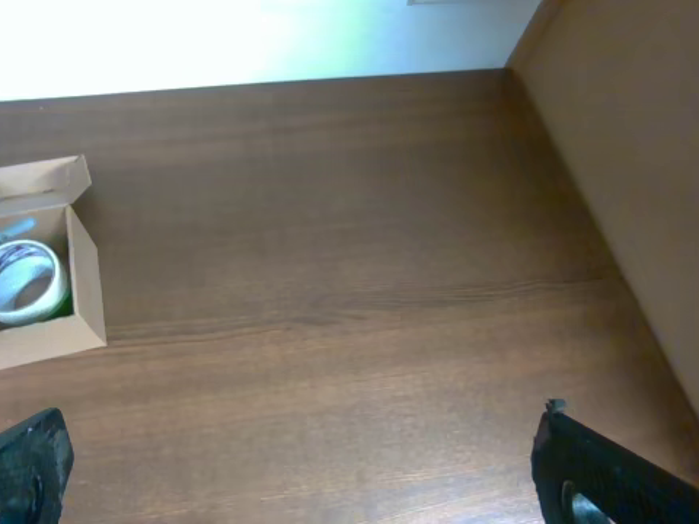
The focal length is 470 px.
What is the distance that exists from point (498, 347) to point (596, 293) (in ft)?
0.56

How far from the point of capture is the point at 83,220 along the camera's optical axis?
592mm

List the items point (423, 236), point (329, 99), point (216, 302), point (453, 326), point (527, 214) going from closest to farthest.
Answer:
1. point (216, 302)
2. point (453, 326)
3. point (423, 236)
4. point (527, 214)
5. point (329, 99)

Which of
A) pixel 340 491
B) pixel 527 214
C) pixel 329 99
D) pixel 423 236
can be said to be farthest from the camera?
pixel 329 99

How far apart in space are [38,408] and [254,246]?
0.31 meters

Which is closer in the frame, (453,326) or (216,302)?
(216,302)

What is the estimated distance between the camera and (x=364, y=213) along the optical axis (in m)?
0.67

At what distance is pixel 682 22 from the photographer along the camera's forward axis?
0.58m

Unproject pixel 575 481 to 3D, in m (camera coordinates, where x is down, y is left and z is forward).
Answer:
(0.038, -0.039, 0.085)

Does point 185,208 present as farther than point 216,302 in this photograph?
Yes

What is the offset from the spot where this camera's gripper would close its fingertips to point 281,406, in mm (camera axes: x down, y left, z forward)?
(129, 67, 434)

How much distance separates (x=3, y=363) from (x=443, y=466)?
1.624ft

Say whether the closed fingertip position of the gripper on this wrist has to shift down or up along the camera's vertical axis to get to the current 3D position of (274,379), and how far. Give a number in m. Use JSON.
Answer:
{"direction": "down", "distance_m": 0.101}

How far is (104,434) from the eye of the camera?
481 mm

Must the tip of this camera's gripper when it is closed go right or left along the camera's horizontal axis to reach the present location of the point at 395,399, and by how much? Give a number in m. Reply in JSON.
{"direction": "right", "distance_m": 0.061}

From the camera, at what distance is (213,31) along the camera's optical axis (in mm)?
656

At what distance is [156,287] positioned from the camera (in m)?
0.57

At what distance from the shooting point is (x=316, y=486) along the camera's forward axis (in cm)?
49.7

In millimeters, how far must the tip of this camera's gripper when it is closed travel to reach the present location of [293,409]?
457

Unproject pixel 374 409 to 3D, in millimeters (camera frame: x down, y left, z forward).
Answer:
(169, -28, 545)

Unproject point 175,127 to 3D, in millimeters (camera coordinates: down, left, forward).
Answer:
(-203, 262, 688)

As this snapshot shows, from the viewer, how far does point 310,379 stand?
0.55 meters

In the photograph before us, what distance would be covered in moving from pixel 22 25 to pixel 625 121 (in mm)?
809

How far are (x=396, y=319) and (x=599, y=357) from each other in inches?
10.23

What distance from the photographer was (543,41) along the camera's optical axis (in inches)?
31.29

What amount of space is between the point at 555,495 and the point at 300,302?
1.670ft
